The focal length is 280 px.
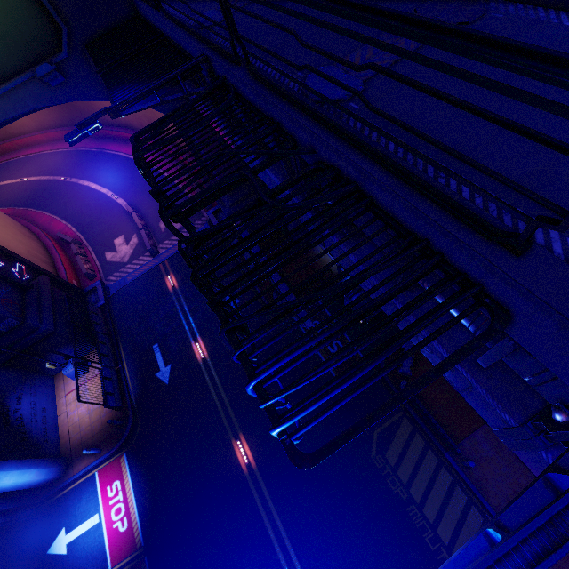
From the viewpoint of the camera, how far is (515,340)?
258 cm

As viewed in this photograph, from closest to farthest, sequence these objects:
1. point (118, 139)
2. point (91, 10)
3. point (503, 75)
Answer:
point (503, 75)
point (91, 10)
point (118, 139)

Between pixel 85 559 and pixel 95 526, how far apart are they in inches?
48.4

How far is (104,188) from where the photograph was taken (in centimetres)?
2889

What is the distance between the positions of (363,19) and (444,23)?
2.26ft

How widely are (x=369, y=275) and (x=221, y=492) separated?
15182mm

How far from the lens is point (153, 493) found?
1426 cm

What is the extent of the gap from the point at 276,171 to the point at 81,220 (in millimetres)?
27764

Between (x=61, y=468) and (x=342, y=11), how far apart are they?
2205 centimetres

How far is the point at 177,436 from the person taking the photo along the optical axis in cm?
1532

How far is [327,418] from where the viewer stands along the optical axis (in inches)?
548

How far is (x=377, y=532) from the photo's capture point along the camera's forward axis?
11.5 metres

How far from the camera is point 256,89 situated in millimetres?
4477

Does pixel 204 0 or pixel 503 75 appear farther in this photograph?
pixel 204 0

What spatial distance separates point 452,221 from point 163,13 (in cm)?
964

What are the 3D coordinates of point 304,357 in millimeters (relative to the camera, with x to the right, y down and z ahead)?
(188, 690, 2676)

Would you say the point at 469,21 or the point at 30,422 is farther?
the point at 30,422

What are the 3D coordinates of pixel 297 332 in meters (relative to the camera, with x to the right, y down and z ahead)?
(0.74, 2.75, 16.42)

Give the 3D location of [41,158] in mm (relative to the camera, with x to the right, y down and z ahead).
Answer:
(-30715, -15891, 35938)

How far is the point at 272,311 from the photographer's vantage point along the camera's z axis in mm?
2881

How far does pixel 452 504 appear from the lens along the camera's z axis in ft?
37.2

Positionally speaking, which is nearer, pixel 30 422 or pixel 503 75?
pixel 503 75

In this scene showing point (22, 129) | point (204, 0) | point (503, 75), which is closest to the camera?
point (503, 75)
